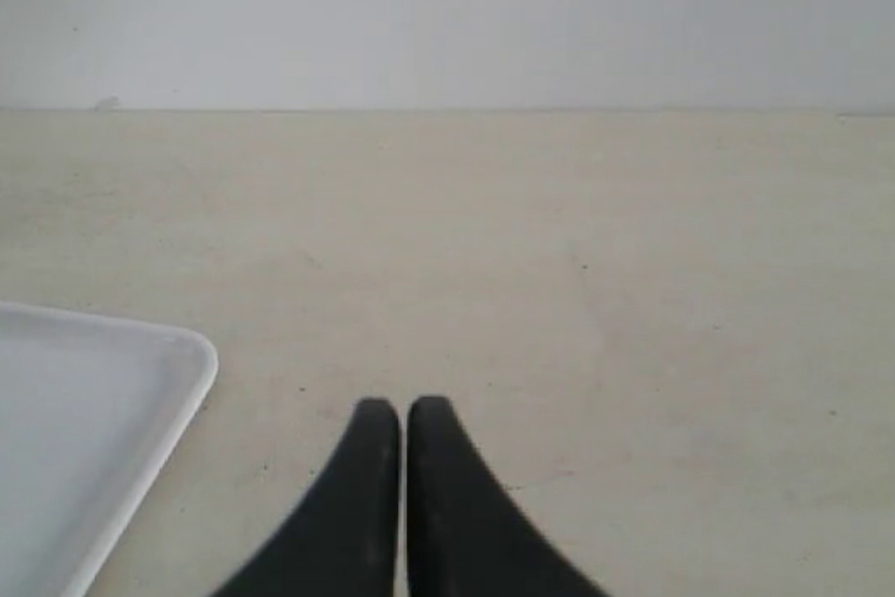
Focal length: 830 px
Operator: How far past the fingertips, in the pointing direction, is the tray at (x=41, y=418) in centimetres? Number only.
Robot: 22.9
Operator: Lateral offset direction of the tray relative to the TCP: left or right?
Robot: left
